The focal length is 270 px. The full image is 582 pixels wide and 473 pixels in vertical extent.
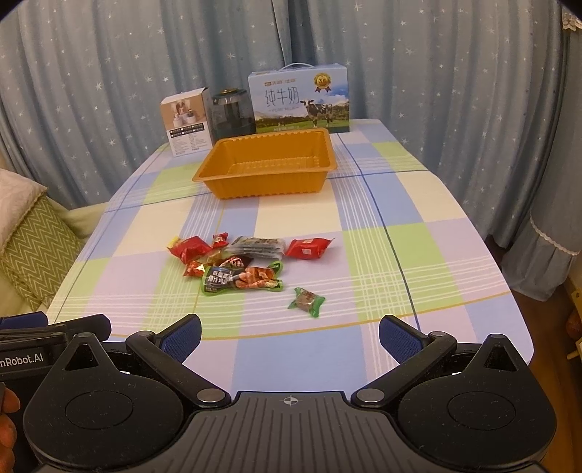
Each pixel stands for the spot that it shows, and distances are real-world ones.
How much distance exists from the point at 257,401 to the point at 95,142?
133.4cm

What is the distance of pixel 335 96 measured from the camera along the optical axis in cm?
66.9

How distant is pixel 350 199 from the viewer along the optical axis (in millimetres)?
499

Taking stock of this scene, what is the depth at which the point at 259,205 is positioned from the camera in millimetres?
518

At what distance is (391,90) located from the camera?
0.821 metres

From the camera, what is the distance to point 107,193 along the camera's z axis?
111.6 cm

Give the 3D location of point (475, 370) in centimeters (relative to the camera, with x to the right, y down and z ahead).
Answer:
(5.2, 3.3, 5.8)

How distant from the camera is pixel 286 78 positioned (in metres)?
0.632

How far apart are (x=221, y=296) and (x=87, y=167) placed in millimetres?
1170

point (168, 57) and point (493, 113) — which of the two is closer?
point (168, 57)

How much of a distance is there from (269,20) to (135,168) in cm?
81.8

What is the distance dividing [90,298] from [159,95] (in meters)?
0.801

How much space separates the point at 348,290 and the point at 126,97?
3.502 feet

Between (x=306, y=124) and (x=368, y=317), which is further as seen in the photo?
(x=306, y=124)

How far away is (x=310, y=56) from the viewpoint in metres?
0.743

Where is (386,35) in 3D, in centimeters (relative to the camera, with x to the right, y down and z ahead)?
(32.7, -74.1, 66.6)

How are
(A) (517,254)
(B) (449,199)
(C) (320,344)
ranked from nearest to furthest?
(C) (320,344) → (B) (449,199) → (A) (517,254)

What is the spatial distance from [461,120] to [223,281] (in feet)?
3.846

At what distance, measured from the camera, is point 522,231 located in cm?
102.7

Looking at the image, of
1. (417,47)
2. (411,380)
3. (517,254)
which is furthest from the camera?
(517,254)

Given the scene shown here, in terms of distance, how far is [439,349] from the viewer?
0.075 metres

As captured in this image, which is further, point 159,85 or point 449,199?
point 159,85

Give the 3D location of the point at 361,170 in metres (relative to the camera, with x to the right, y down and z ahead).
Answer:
(0.157, -0.181, 0.572)
